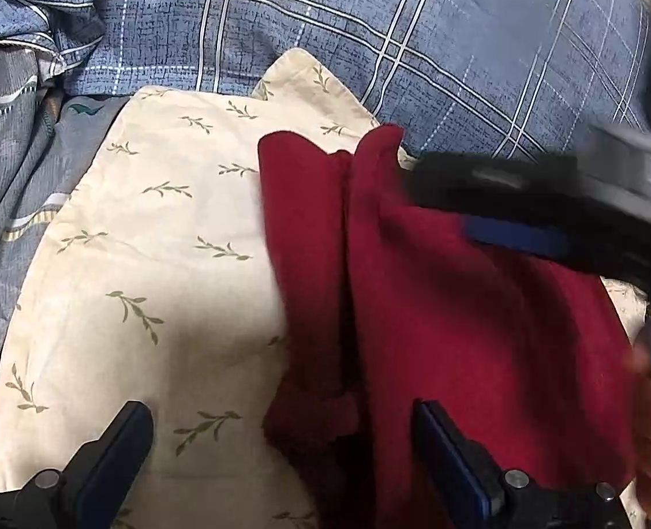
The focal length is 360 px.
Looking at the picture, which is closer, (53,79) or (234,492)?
(234,492)

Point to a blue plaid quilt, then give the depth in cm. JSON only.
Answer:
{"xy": [415, 17], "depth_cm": 24.0}

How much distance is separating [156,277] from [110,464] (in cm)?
7.6

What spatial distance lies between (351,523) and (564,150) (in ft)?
1.355

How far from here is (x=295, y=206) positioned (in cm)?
15.5

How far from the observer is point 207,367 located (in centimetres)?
11.9

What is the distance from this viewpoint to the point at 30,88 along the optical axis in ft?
0.523

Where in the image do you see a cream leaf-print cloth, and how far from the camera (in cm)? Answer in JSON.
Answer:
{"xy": [161, 288], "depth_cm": 12.5}

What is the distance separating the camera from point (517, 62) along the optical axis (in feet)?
0.897

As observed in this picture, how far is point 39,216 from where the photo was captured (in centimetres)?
13.3

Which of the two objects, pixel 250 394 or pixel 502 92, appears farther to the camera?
pixel 502 92

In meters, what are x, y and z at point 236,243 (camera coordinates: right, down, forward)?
(-0.039, -0.009, 0.152)

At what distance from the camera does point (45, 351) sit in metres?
0.098

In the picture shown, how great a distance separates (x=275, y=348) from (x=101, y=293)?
71 mm

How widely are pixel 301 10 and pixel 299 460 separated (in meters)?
0.294

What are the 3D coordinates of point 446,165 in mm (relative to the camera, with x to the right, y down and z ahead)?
(38, -31, 103)

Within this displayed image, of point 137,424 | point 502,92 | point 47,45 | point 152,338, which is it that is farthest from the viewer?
point 502,92

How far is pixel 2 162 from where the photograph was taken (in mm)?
138

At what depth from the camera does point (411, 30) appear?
0.247 metres

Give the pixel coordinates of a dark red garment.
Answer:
(461, 334)
